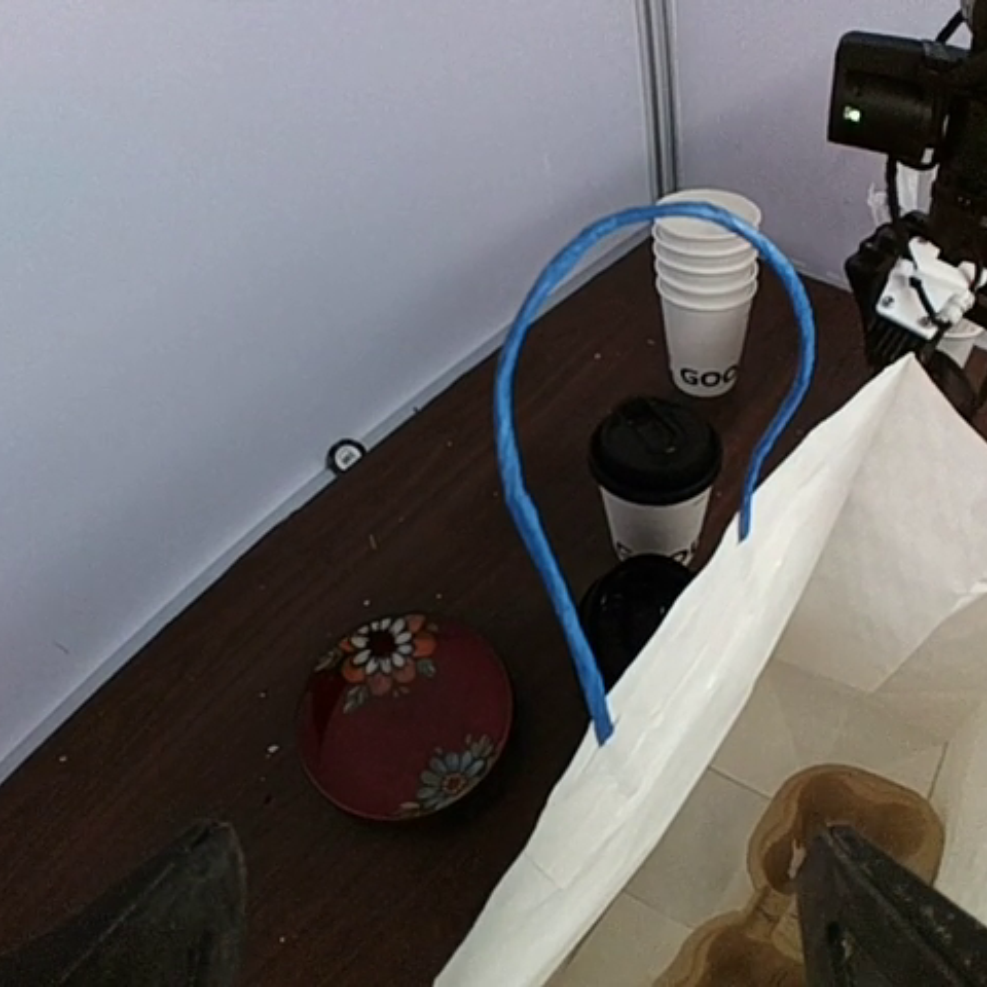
Which object lies further away from the lens, the paper bag or the red flowered bowl?
The red flowered bowl.

Width of the black lid at (654, 453) please.
Roughly 8.4 cm.

